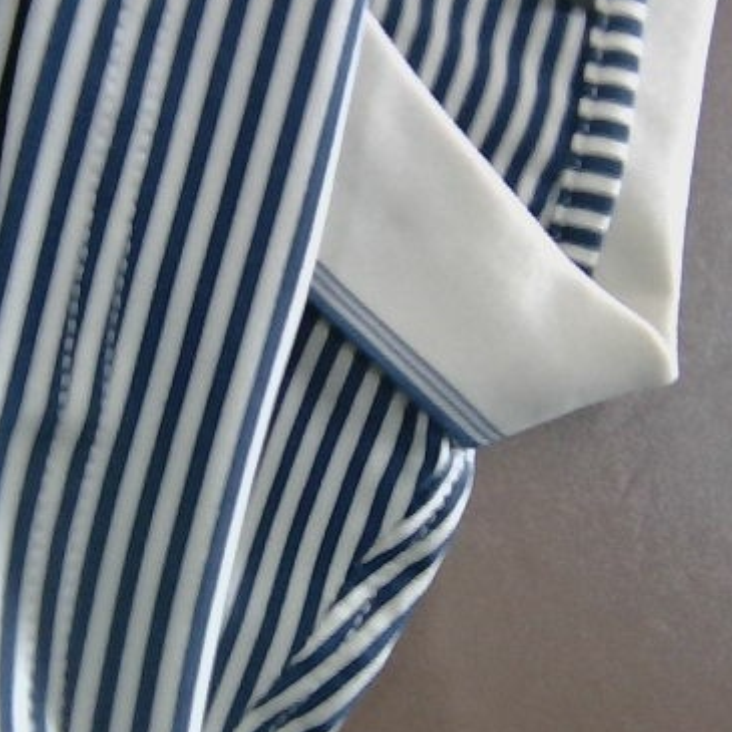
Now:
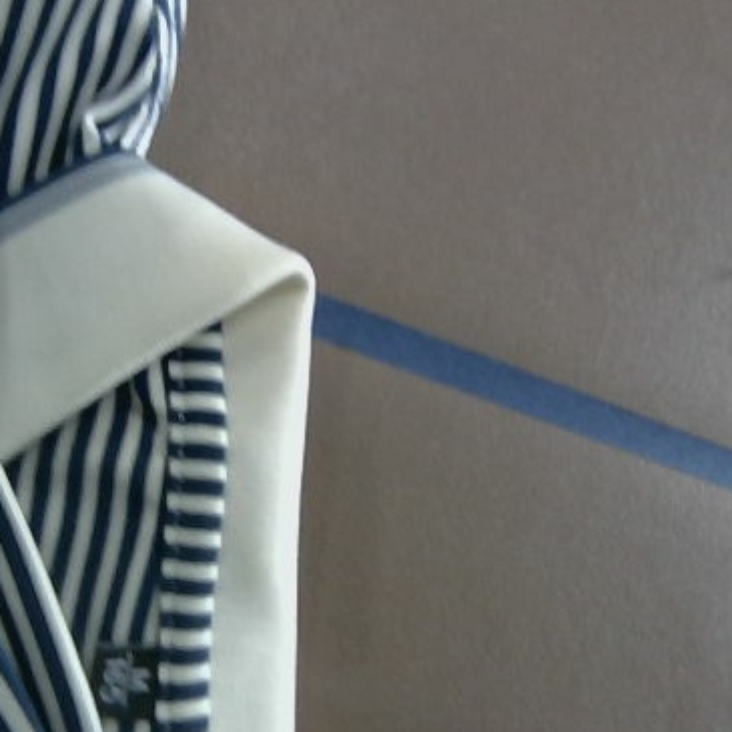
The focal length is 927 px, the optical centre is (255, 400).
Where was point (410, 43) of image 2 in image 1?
out of view
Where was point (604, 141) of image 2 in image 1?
out of view
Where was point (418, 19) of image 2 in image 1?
out of view
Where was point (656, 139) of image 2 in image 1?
out of view
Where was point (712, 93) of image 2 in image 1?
out of view
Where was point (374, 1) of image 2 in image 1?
out of view
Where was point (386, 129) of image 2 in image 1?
out of view
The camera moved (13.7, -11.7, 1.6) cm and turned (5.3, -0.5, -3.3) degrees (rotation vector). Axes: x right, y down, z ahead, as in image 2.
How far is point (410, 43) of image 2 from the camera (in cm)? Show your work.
Same point in image 1: out of view, so can't triangulate
Estimated depth ≈ 21.5 cm
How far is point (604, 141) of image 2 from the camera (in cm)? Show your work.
Same point in image 1: out of view, so can't triangulate
Estimated depth ≈ 23.3 cm
